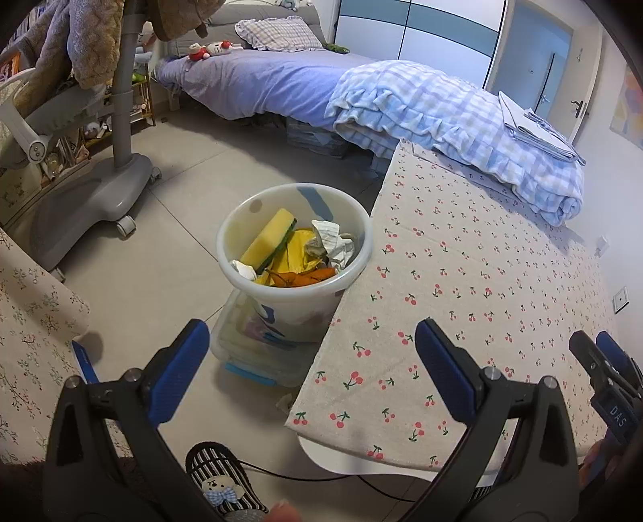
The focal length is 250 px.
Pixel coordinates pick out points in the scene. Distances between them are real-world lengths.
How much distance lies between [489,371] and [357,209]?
10.36 inches

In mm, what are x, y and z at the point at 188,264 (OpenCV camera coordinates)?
(-328, 30, 603)

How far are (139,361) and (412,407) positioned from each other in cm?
54.9

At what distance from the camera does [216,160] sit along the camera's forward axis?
0.930 m

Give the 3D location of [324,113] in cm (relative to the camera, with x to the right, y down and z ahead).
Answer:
(3.7, -39.3, 61.8)

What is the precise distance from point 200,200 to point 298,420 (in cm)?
77.0

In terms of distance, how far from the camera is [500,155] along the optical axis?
38.8 centimetres

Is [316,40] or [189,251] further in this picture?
[316,40]

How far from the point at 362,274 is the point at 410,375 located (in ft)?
0.380

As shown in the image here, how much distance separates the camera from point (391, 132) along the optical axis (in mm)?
522

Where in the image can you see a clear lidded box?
[257,353]

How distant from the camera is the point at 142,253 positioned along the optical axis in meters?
0.600

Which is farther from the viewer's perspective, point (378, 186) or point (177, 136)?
point (177, 136)

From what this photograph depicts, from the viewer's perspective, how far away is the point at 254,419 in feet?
1.296

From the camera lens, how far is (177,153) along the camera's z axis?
0.958 metres

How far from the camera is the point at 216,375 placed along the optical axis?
440mm

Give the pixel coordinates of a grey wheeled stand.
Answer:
[97, 189]

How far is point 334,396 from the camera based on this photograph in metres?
0.173

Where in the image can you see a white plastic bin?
[257,281]
